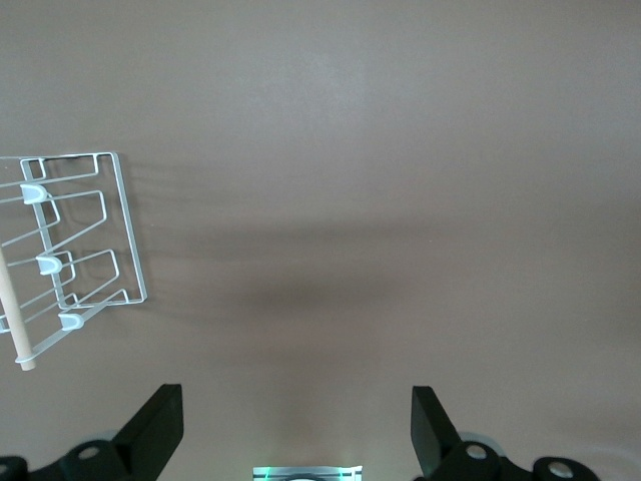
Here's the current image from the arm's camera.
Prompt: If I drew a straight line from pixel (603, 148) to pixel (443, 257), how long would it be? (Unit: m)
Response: 0.271 meters.

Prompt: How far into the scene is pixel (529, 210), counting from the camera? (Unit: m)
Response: 0.573 meters.

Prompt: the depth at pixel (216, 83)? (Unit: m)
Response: 0.526 meters.

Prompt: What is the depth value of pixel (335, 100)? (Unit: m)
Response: 0.533 meters.

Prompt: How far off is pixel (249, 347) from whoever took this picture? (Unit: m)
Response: 0.631 meters.

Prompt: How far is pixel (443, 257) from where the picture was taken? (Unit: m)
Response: 0.591 meters.

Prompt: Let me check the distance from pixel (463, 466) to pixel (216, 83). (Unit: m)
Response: 0.541 meters.

